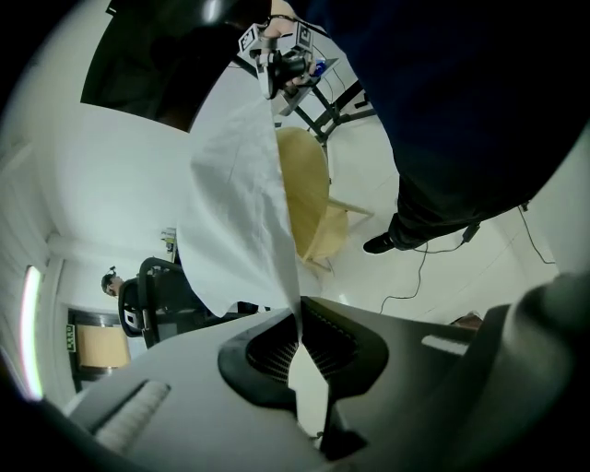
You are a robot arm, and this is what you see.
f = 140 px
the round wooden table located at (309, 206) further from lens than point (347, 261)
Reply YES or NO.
NO
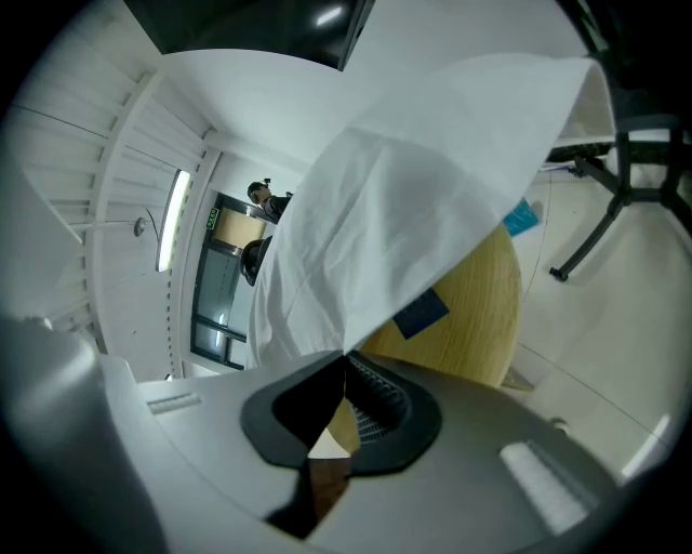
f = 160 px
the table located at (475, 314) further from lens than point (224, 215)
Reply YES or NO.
NO
